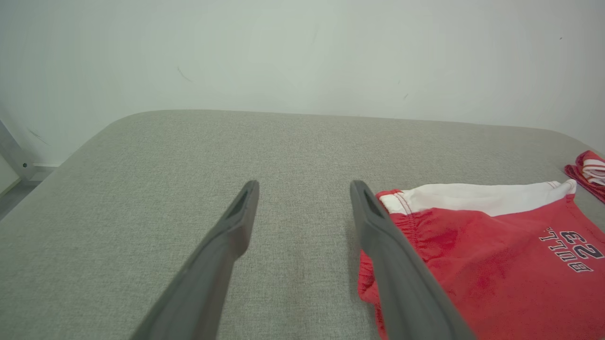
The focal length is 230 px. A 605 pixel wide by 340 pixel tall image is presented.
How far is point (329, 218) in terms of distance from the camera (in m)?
0.234

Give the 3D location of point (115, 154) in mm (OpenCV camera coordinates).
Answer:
(-254, -14, 306)

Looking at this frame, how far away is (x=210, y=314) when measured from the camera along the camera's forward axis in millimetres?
63

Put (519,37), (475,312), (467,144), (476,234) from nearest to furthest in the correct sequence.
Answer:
(475,312)
(476,234)
(467,144)
(519,37)

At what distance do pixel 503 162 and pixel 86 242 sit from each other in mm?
535

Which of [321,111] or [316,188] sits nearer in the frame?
[316,188]

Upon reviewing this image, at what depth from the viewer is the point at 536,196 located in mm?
260

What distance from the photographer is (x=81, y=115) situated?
1.882 ft

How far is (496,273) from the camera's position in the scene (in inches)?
7.61

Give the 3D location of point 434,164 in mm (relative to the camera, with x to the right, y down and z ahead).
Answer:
(185, 0, 319)

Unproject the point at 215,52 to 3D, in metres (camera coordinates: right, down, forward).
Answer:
(-0.195, -0.255, 0.515)

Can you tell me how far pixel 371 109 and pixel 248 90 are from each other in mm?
327

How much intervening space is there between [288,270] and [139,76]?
0.587 metres

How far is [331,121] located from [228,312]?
33.8 centimetres

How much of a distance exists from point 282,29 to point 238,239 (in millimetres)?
526

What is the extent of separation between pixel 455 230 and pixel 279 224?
0.155m

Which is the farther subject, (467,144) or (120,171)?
(467,144)

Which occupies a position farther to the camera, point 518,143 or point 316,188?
point 518,143

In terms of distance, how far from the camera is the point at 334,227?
225 millimetres

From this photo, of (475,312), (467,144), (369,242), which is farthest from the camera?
(467,144)

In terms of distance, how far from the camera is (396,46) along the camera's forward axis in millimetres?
535

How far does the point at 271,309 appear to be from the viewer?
0.173 m

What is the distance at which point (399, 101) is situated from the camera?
2.014ft
